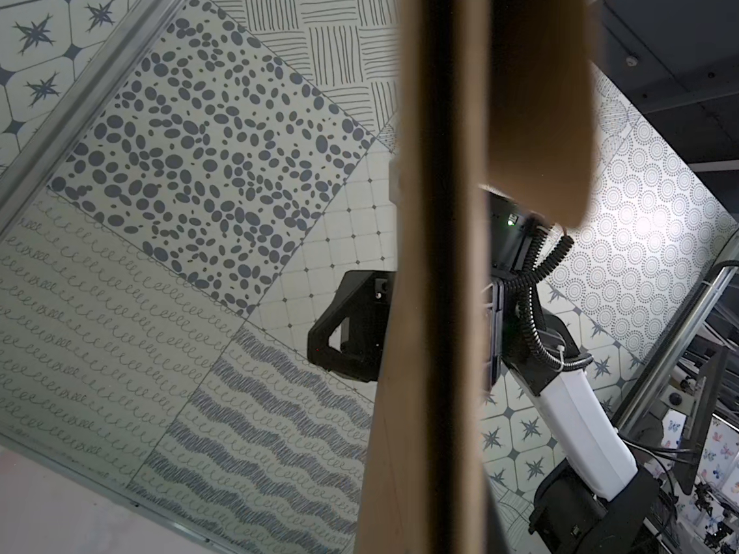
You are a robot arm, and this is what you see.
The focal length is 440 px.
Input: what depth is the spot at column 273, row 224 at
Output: Around 72.6 cm.
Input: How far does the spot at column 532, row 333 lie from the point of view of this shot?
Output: I'd estimate 36.4 cm.
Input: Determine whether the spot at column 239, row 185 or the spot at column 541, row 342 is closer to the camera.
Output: Pretty sure it's the spot at column 541, row 342.
